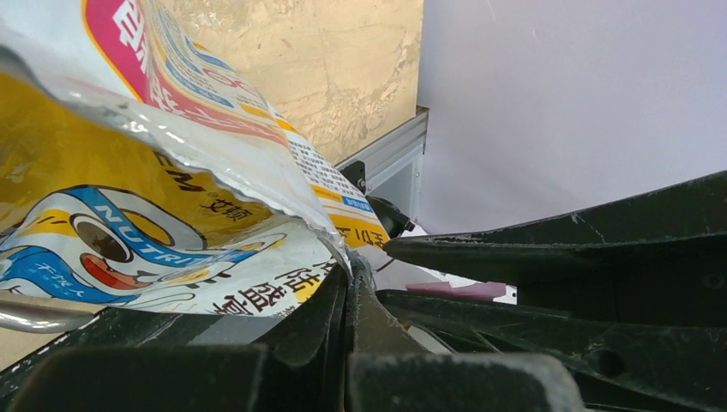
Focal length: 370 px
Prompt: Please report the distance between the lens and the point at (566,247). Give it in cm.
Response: 13.0 centimeters

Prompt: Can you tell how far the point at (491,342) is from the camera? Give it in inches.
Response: 5.1 inches

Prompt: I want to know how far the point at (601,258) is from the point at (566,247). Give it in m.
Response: 0.012 meters

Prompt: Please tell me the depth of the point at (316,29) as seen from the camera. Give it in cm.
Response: 43.5 centimeters

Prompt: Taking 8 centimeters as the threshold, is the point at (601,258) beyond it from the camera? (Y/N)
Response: Y

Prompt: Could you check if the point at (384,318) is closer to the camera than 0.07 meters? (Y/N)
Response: N

